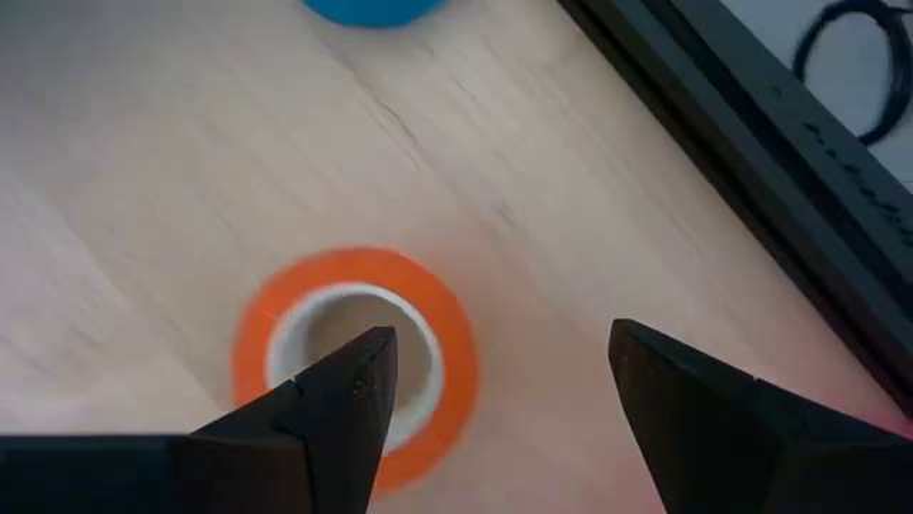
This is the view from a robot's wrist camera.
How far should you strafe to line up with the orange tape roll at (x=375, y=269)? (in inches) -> 1.4 in to the left
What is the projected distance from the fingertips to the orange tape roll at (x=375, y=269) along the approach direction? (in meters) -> 0.029 m
